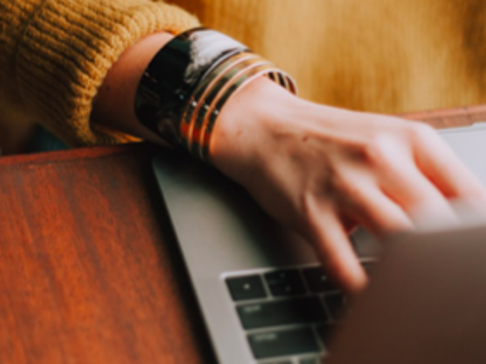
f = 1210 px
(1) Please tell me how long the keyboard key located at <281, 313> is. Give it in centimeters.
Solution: 3.6
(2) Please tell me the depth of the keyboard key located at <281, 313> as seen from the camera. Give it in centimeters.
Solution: 51.2
